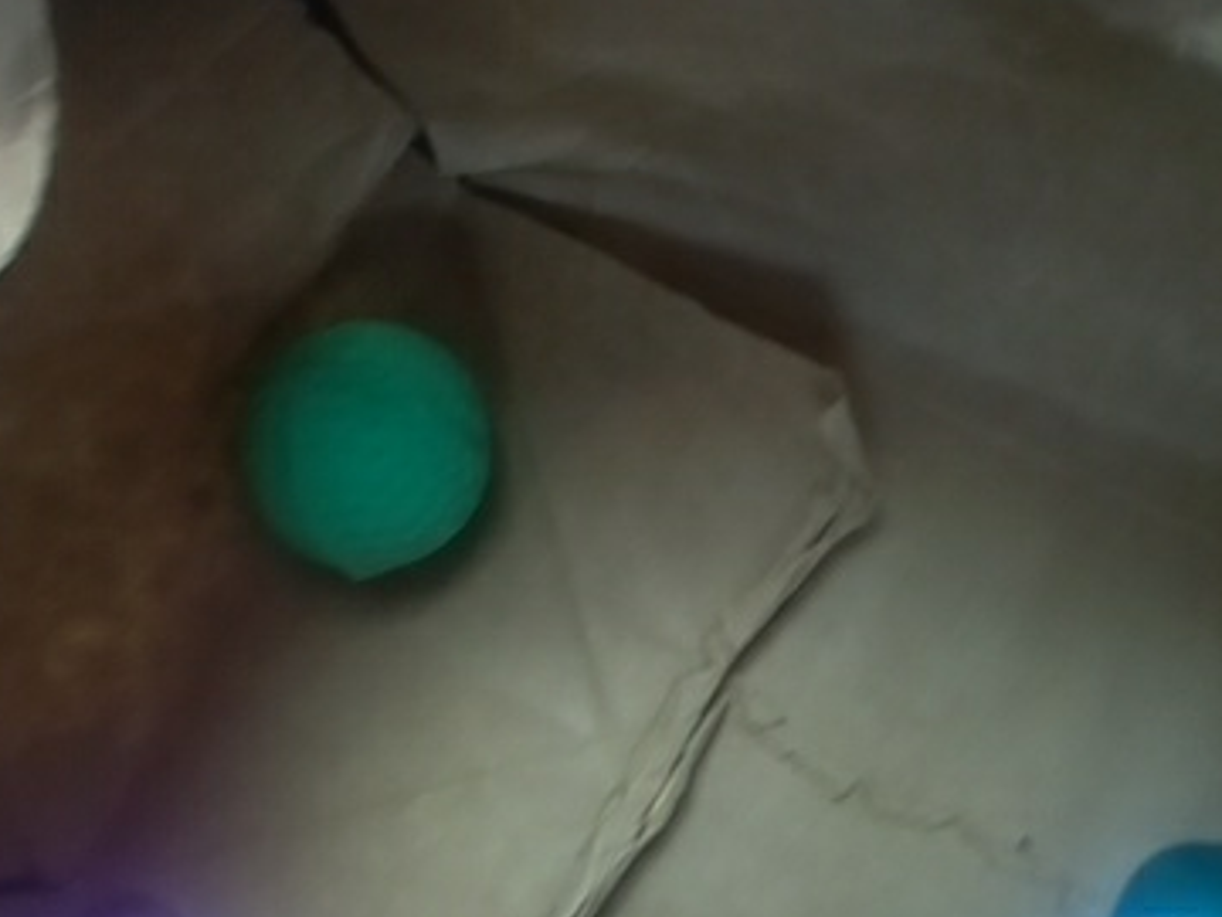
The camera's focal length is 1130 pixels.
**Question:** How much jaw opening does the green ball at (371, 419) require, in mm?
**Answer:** 43 mm.

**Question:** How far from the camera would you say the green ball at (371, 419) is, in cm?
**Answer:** 19.2 cm.

